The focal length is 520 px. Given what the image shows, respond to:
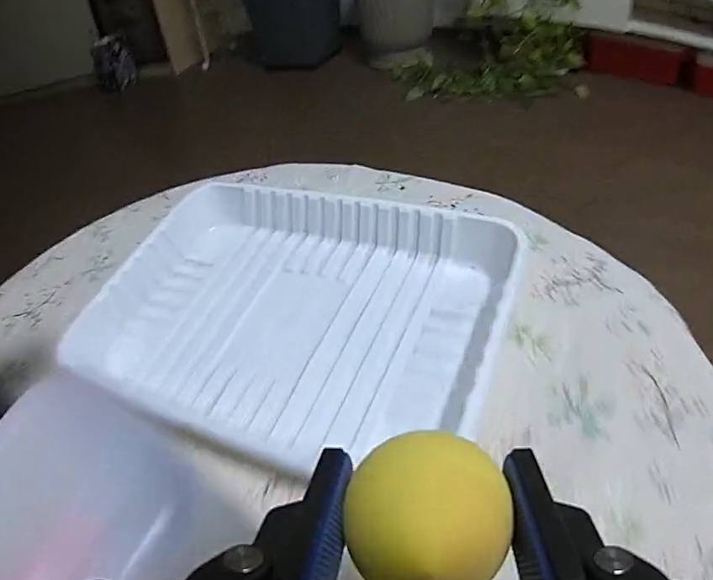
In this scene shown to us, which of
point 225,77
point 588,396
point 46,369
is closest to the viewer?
point 588,396

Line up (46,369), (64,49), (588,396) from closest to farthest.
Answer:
(588,396), (46,369), (64,49)

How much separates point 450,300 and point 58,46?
10.253 ft

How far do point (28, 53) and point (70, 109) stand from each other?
0.833 metres

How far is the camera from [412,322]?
31.5 centimetres

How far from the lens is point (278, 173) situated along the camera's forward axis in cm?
46.0

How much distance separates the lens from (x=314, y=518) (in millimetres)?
91

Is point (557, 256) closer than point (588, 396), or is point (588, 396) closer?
point (588, 396)

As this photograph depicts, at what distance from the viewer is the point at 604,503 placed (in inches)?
8.35

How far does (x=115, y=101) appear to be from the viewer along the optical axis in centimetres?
219.1

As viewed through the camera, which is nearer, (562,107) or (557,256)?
(557,256)

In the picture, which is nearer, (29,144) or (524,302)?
(524,302)

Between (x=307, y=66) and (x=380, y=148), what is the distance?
75.3cm

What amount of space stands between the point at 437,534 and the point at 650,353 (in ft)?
0.785

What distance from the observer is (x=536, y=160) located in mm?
1235

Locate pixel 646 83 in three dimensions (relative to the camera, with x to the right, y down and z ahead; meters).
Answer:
(0.973, -0.745, 1.487)

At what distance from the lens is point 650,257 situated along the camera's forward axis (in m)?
0.947

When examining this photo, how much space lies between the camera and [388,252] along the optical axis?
362mm

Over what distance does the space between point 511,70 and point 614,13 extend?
38.9 centimetres

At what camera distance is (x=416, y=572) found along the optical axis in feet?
0.277

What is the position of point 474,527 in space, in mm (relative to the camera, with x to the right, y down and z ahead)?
(21, 44, 87)

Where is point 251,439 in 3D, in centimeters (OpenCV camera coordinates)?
(-5.2, 7.1, 23.9)

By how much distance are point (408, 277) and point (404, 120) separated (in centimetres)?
124.1
